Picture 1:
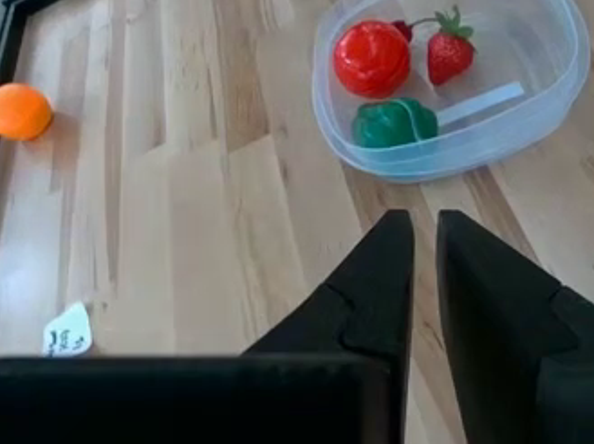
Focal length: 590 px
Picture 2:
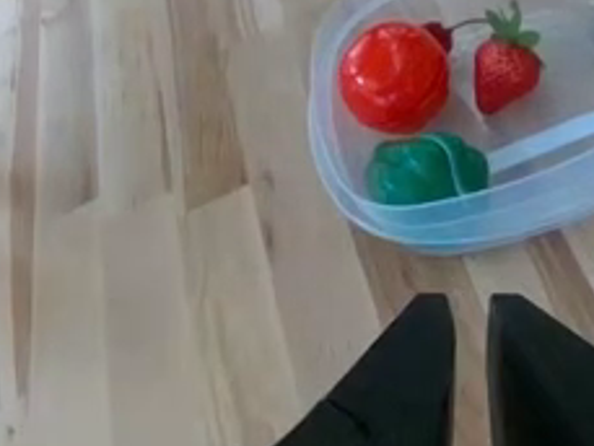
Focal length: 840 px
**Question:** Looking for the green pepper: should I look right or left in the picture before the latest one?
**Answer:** right

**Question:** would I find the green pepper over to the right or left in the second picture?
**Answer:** right

